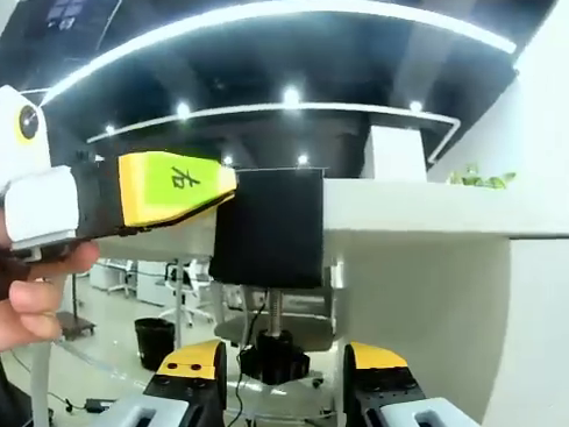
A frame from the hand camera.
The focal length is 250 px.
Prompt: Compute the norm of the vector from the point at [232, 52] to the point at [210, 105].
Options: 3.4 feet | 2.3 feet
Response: 3.4 feet

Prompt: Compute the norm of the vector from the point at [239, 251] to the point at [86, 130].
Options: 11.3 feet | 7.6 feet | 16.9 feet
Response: 16.9 feet

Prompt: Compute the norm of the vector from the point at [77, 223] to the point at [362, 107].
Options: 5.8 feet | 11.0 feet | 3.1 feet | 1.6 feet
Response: 11.0 feet

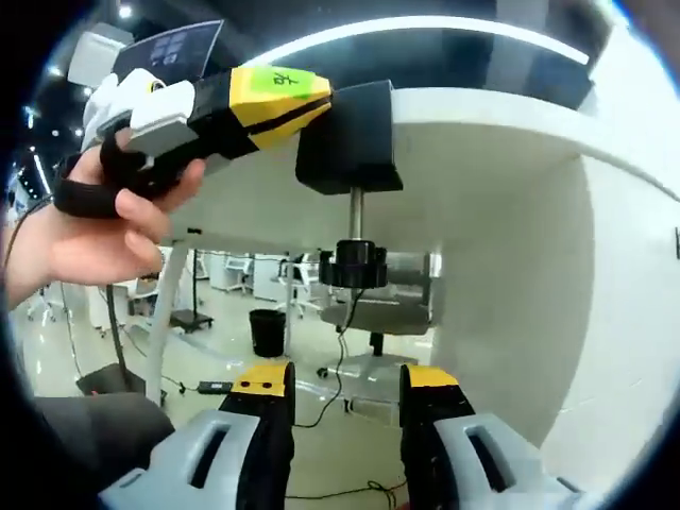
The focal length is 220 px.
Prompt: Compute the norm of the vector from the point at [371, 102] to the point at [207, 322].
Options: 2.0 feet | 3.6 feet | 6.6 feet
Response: 6.6 feet

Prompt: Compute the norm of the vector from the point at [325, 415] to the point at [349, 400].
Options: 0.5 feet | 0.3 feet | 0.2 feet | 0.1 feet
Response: 0.5 feet

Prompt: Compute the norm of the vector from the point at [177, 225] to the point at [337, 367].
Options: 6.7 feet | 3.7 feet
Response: 3.7 feet

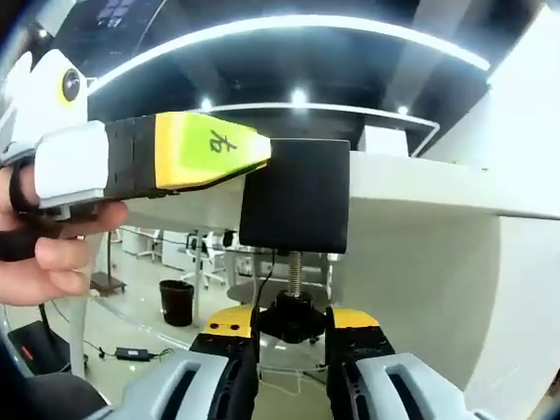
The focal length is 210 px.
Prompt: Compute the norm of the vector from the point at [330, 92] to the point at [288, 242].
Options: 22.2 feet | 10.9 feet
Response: 10.9 feet

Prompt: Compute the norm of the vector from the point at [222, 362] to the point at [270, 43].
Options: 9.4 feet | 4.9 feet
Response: 9.4 feet

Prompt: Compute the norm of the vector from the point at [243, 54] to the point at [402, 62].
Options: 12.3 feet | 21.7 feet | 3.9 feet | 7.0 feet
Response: 7.0 feet

